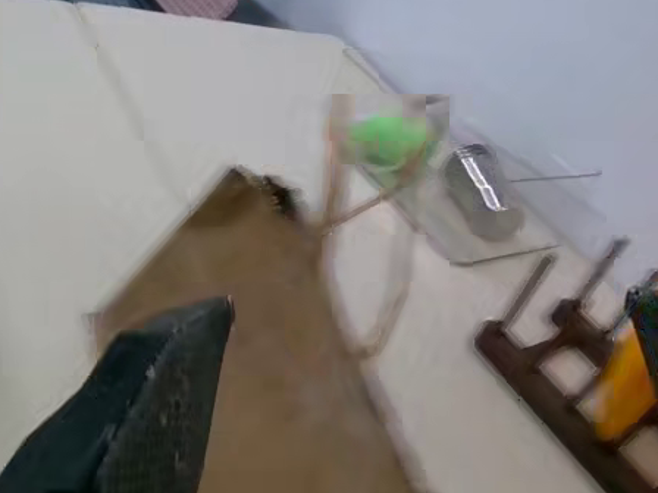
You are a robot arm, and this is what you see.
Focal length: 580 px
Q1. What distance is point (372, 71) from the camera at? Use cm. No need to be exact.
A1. Point (372, 71) sits about 81 cm away.

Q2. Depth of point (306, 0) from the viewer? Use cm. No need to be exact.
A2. It's 93 cm away.

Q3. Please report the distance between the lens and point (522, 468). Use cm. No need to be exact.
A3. Point (522, 468) sits about 35 cm away.

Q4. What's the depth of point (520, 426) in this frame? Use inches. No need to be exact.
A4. It's roughly 15 in from the lens.

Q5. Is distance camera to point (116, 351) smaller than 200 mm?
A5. Yep

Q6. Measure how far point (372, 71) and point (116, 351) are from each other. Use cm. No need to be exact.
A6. About 78 cm.

